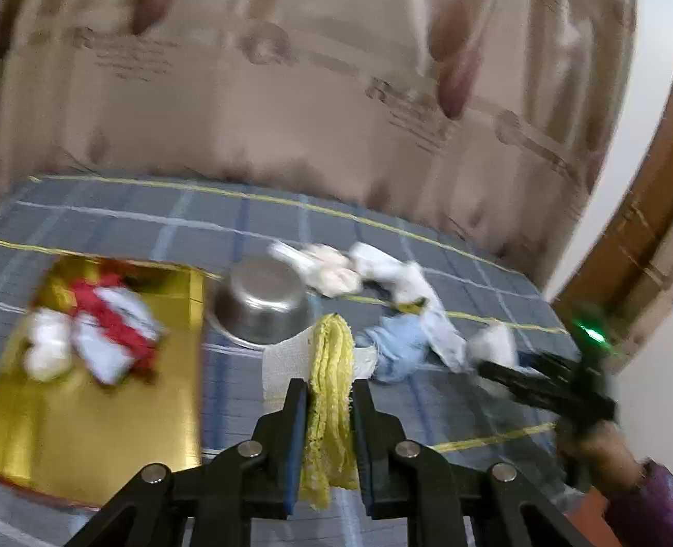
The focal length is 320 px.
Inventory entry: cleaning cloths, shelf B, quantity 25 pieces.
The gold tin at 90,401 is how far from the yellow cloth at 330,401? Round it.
A straight line from the yellow cloth at 330,401 to the gold tin at 90,401 would be 23cm long.
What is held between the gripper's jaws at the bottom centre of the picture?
A yellow cloth.
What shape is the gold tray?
The gold tray is roughly rectangular.
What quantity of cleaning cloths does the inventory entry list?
The entry lists 25 pieces.
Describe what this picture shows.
A robot gripper holds a cloth above a checked surface with a shiny tray, a metal bowl and several crumpled cloths, while a person's hand holds a black device at the right.
